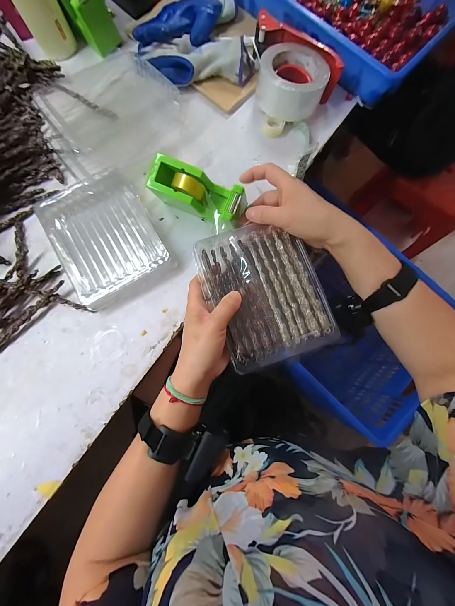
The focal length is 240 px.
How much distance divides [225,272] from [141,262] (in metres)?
0.14

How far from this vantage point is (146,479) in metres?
0.27

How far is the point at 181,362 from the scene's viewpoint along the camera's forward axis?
0.29 m

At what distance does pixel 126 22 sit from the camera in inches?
18.00

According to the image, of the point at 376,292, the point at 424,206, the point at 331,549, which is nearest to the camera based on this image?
the point at 331,549

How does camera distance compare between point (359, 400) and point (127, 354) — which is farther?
point (359, 400)

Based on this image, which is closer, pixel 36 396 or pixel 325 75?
pixel 36 396

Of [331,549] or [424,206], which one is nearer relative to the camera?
[331,549]

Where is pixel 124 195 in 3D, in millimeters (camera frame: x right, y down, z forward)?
(-166, -173, 391)

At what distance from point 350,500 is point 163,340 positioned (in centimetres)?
27.5

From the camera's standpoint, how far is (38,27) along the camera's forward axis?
1.311 ft

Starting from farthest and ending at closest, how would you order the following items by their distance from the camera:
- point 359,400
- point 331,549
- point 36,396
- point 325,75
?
point 359,400, point 325,75, point 36,396, point 331,549

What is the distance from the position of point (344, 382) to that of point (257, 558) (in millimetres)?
947

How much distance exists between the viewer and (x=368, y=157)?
0.97 metres

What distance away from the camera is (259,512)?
21.7 centimetres

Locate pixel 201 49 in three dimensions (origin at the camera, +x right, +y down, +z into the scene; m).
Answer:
(-0.044, -0.431, 0.413)

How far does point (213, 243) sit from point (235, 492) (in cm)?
28.8

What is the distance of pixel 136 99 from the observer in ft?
1.41

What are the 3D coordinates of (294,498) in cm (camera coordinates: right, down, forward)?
(5.9, 17.3, 21.5)

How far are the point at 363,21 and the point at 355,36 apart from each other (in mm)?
54

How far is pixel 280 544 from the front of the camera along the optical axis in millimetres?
194

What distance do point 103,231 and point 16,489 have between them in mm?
373

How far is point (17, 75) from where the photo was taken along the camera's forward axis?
409 millimetres
